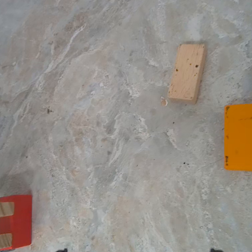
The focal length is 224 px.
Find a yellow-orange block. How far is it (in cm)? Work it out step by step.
Pixel: (241, 136)
Edges: (240, 104), (242, 170)
Size in the image = sqrt((242 - 240)**2 + (170 - 104)**2) = 66 px
Actual size ~ 5.8 cm
Distance = focal length * actual size / size in the image = 224 * 5.8 / 66 = 19.7 cm
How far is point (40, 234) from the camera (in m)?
0.292
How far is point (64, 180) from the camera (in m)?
0.294
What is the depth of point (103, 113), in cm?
29.2
